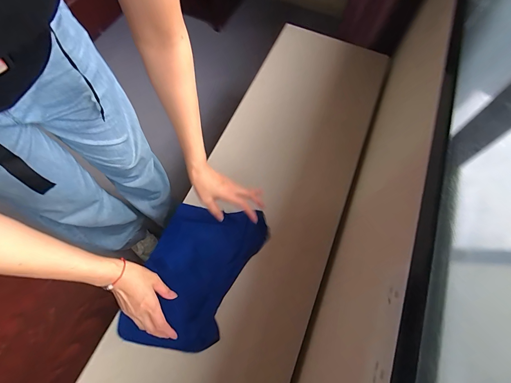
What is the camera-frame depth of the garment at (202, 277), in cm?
65.0
